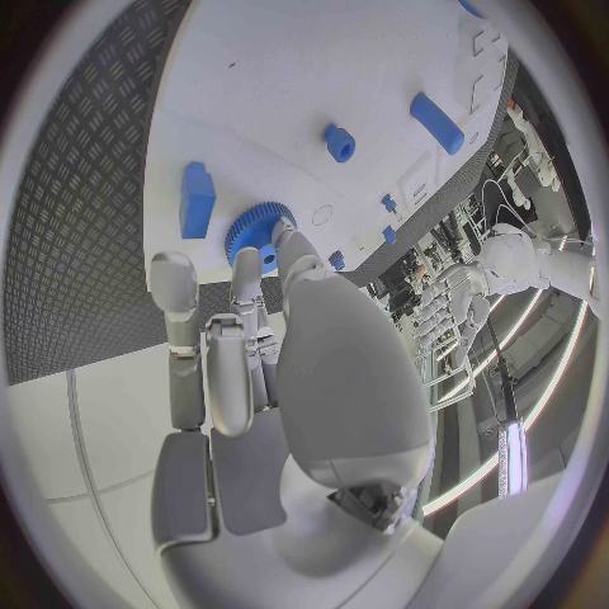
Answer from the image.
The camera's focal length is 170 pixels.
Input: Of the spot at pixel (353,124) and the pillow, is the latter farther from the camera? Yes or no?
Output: No pillow visible.
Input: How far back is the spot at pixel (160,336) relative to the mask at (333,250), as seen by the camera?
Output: Not in the image.
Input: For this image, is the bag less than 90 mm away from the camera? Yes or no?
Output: Not in view.
